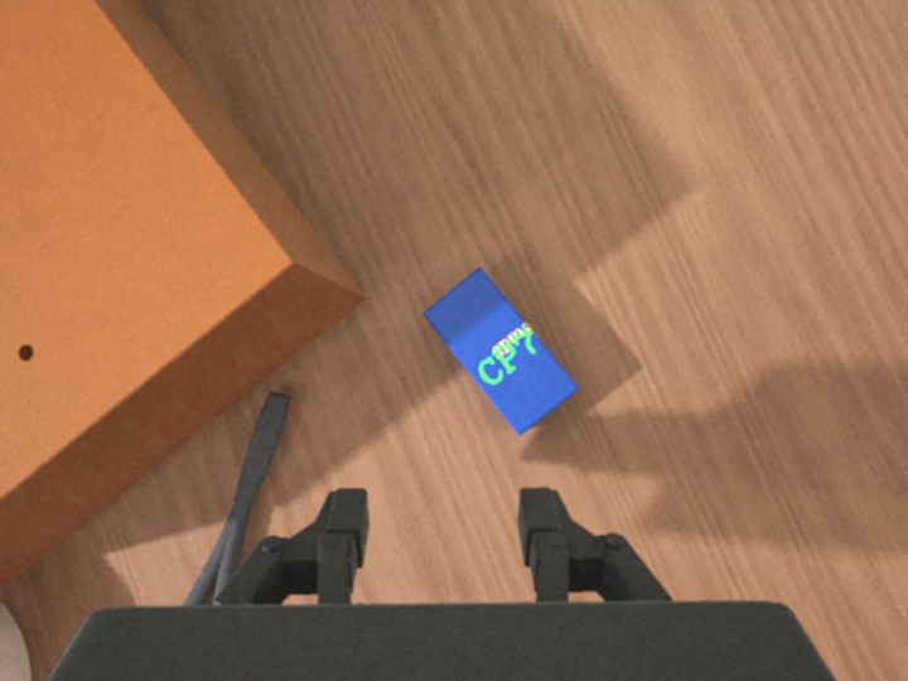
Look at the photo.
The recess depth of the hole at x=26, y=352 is 0.3 centimeters.
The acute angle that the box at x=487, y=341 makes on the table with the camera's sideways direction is 51 degrees.
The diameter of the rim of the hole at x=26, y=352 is 0.4 centimeters.
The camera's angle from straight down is 6 degrees.
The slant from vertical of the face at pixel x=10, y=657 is 13 degrees.
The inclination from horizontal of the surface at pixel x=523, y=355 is 0 degrees.
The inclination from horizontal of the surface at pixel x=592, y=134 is 0 degrees.
